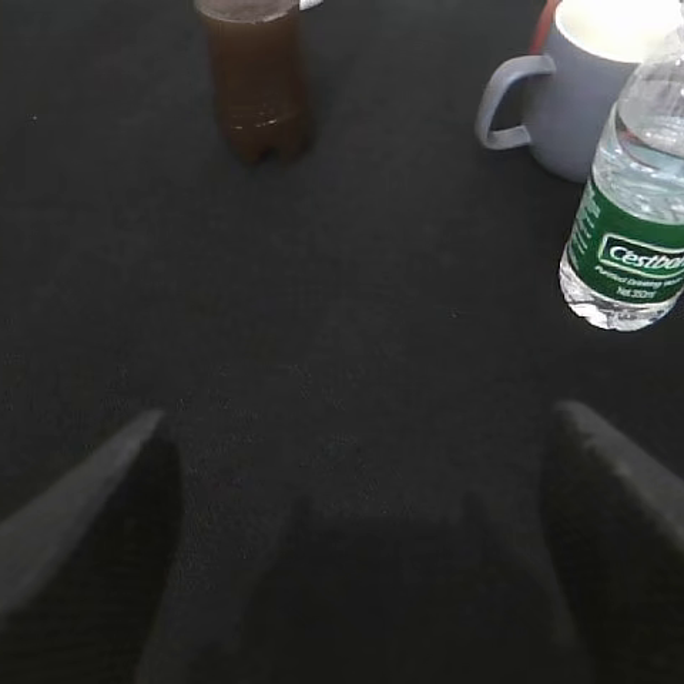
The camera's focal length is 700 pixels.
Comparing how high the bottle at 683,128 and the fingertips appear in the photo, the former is higher.
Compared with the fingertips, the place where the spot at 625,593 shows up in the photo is lower.
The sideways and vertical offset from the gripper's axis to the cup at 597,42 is 12.1 cm to the right and 5.2 cm up.
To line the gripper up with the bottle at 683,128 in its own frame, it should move 12.5 cm to the right and 2.7 cm up.
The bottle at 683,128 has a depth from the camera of 26.9 cm.
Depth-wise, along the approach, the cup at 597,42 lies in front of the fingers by 27.1 cm.
